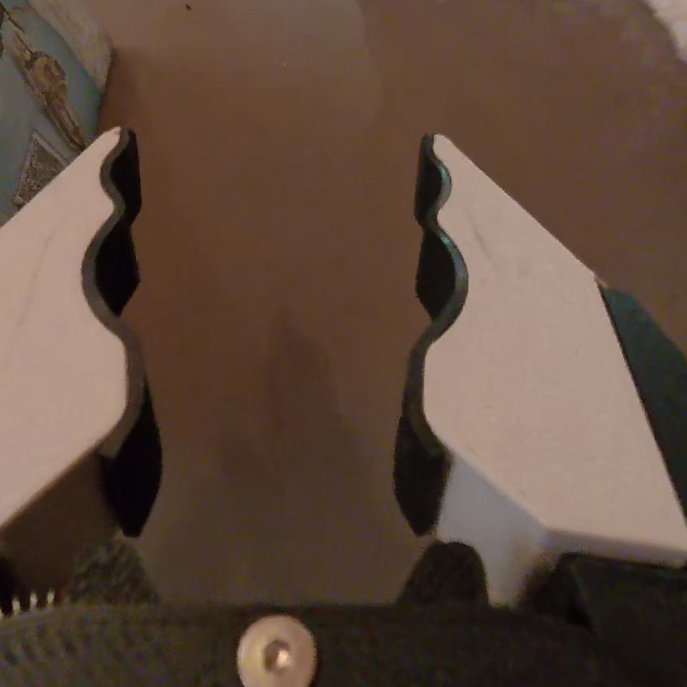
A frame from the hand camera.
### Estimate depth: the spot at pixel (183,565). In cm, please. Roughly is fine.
20cm

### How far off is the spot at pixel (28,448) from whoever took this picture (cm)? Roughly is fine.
7cm

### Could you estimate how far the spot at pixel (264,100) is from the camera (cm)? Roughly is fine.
27cm

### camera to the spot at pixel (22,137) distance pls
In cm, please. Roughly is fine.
19cm

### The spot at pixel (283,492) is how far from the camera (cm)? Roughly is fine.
22cm

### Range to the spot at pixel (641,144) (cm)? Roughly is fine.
36cm

